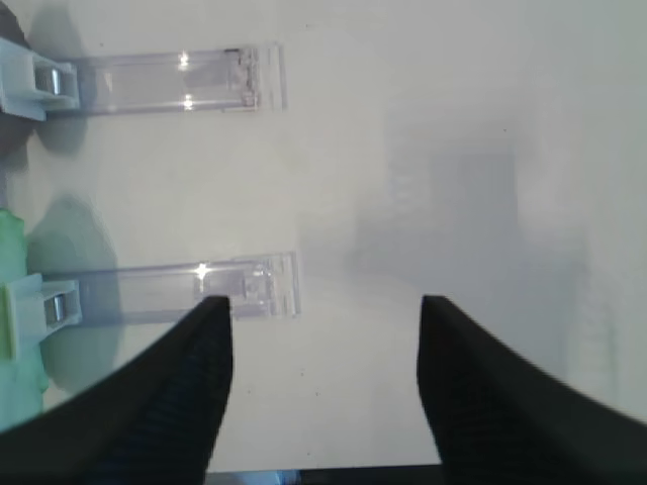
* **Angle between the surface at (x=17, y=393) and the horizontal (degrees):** 86 degrees
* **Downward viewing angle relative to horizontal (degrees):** 85 degrees
